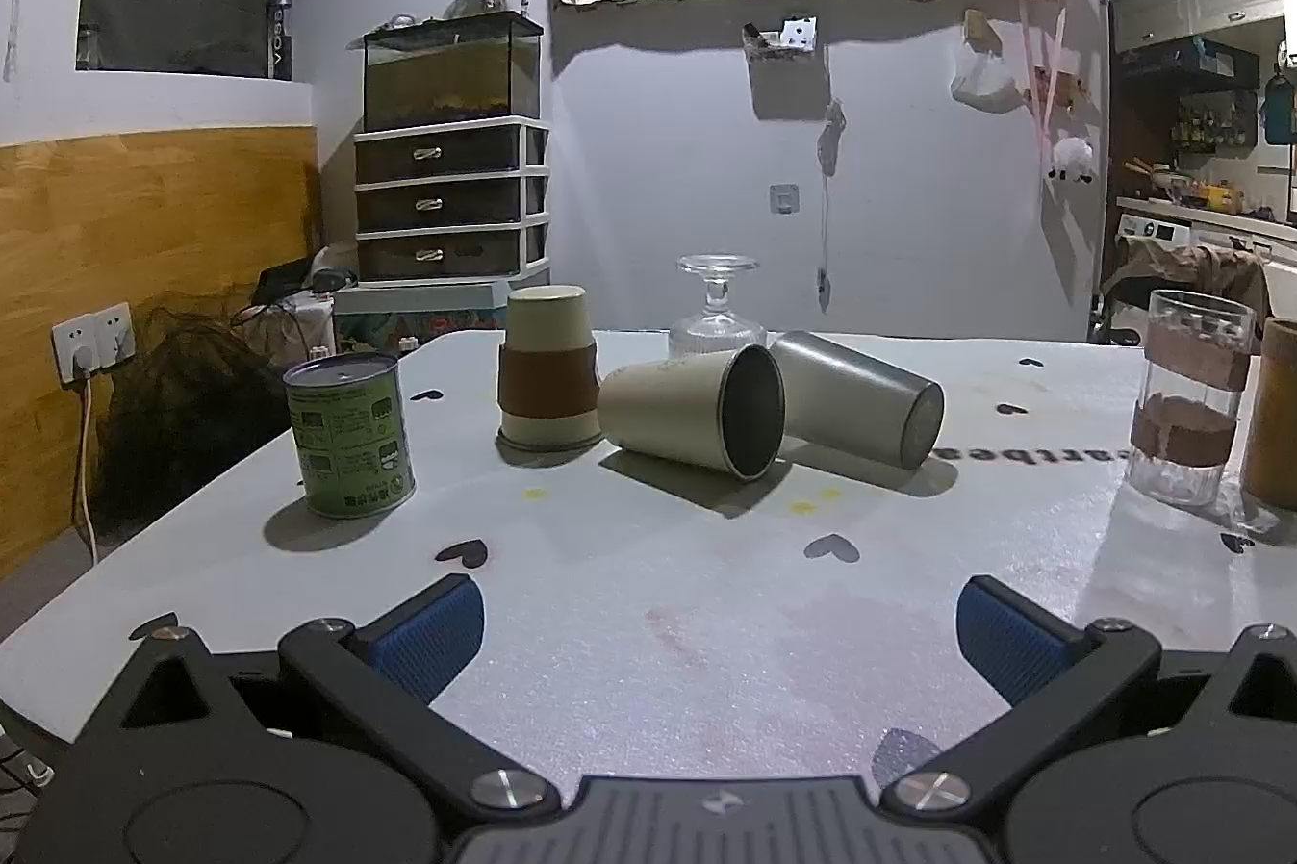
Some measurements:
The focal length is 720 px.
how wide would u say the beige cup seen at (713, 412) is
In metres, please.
Roughly 0.065 metres.
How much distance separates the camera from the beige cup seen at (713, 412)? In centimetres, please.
Roughly 40.4 centimetres.
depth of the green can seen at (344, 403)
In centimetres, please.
Roughly 36.2 centimetres.
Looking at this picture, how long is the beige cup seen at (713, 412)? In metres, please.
Roughly 0.115 metres.
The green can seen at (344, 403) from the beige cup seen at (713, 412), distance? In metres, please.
Roughly 0.209 metres.
